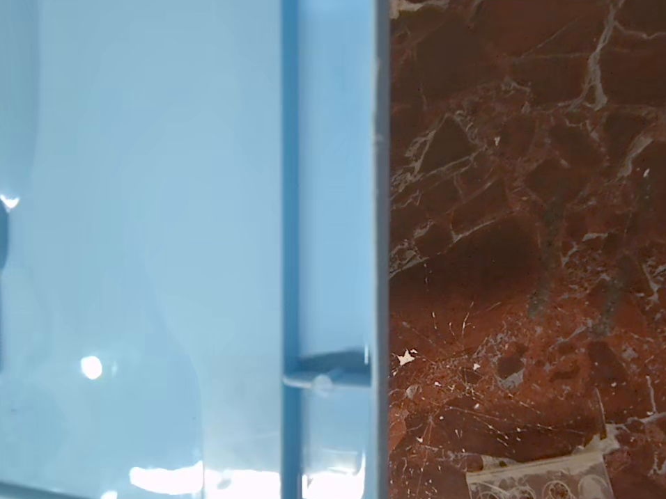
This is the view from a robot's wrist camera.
Question: Could you estimate how far the surface at (591, 223) is from the camera in centimetres? Just the number.
Answer: 30.1

Question: Is it more than 10 centimetres from the camera to the surface at (528, 179)? Yes or no?
Answer: Yes

Question: Please report the distance between the lens and the surface at (140, 328). I need it in centimetres. Just the number.
Answer: 11.7

Question: What is the depth value of the surface at (430, 306) in centimetres? Just the number.
Answer: 33.7

Question: the depth at the surface at (338, 140) in centimetres? Just the number.
Answer: 9.8

Question: Quick check: how far is the surface at (528, 179) from the surface at (430, 306) in centimetres? Just the number.
Answer: 10.9

Question: Check whether the distance from the camera to the surface at (53, 373) is below 30 centimetres. Yes or no?
Answer: Yes

Question: Say the depth of the surface at (630, 483). I need it in centimetres. Just the number.
Answer: 24.6

